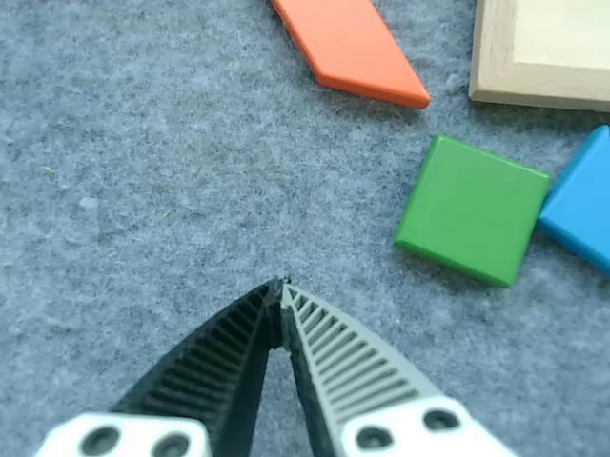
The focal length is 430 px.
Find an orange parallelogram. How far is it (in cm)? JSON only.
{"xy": [347, 43], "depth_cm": 13.1}
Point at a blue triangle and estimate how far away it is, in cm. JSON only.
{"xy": [581, 214], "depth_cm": 12.3}
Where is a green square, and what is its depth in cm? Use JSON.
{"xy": [472, 209], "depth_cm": 12.4}
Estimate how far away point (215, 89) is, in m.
0.14
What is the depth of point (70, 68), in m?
0.15
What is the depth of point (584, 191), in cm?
12.3
